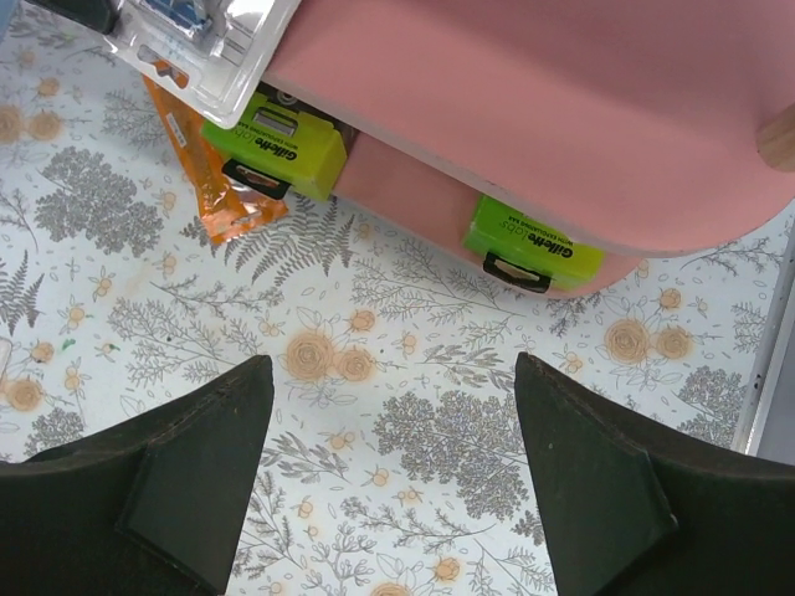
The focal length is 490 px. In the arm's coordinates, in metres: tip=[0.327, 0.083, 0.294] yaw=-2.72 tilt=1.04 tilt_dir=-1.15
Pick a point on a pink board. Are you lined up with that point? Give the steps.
Pink board: pixel (605, 117)
Spot straight below the gripper: (399, 377)
Error right in the image ≈ 0.107 m
Error up in the image ≈ 0.129 m
Image right, in the arm's axes = (cos(yaw), sin(yaw)) = (cos(-2.72), sin(-2.72)) = (-0.912, -0.409)
Image up, in the arm's axes = (-sin(yaw), cos(yaw)) = (0.409, -0.912)
Move = error right × image right + error up × image up = 0.107 × (-0.912, -0.409) + 0.129 × (0.409, -0.912) = (-0.045, -0.161) m
Goal = tip + move = (0.327, 0.083) + (-0.045, -0.161) = (0.282, -0.078) m
Distance to move = √((-0.045)² + (-0.161)²) = 0.167 m
Lined up (within 0.02 m)? 0.167 ≥ 0.02, so no
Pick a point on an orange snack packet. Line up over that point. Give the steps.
Orange snack packet: pixel (227, 214)
Spot straight below the gripper: (399, 377)
Error right in the image ≈ -0.153 m
Error up in the image ≈ 0.143 m
Image right, in the arm's axes = (cos(yaw), sin(yaw)) = (cos(-2.72), sin(-2.72)) = (-0.912, -0.409)
Image up, in the arm's axes = (-sin(yaw), cos(yaw)) = (0.409, -0.912)
Move = error right × image right + error up × image up = -0.153 × (-0.912, -0.409) + 0.143 × (0.409, -0.912) = (0.198, -0.068) m
Goal = tip + move = (0.327, 0.083) + (0.198, -0.068) = (0.525, 0.015) m
Distance to move = √(0.198² + (-0.068)²) = 0.209 m
Lined up to begin with (within 0.02 m)? 0.209 ≥ 0.02, so no
